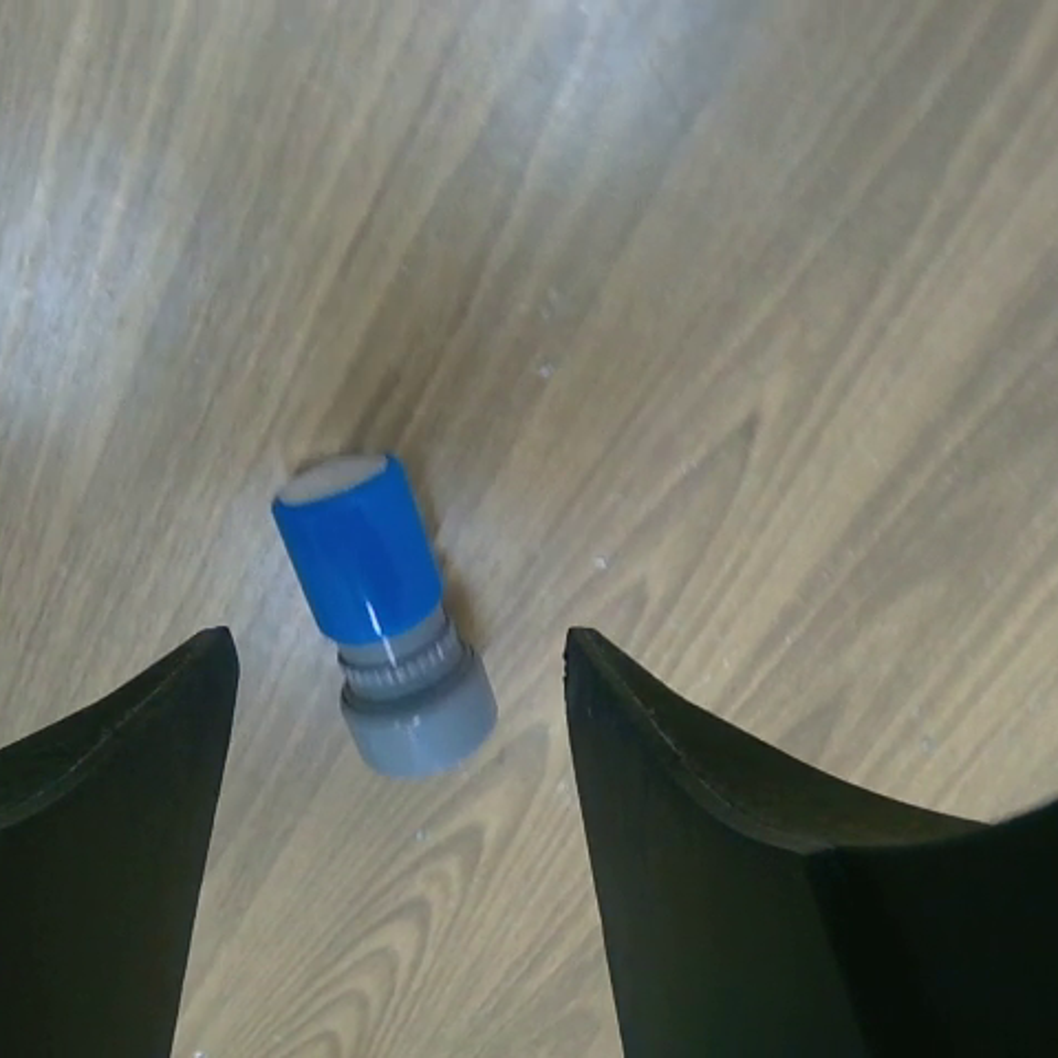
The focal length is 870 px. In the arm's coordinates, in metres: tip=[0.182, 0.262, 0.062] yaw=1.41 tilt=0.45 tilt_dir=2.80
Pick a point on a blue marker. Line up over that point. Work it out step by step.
Blue marker: pixel (417, 695)
Spot straight below the gripper: (390, 591)
Error right in the image ≈ 0.005 m
Error up in the image ≈ -0.025 m
Image right, in the arm's axes = (cos(yaw), sin(yaw)) = (cos(1.41), sin(1.41)) = (0.160, 0.987)
Image up, in the arm's axes = (-sin(yaw), cos(yaw)) = (-0.987, 0.160)
Move = error right × image right + error up × image up = 0.005 × (0.160, 0.987) + (-0.025) × (-0.987, 0.160) = (0.025, 0.001) m
New position = tip + move = (0.182, 0.262) + (0.025, 0.001) = (0.207, 0.263) m
Length of the move = √(0.025² + 0.001²) = 0.025 m
Lined up before moving (within 0.02 m)? 0.025 ≥ 0.02, so no
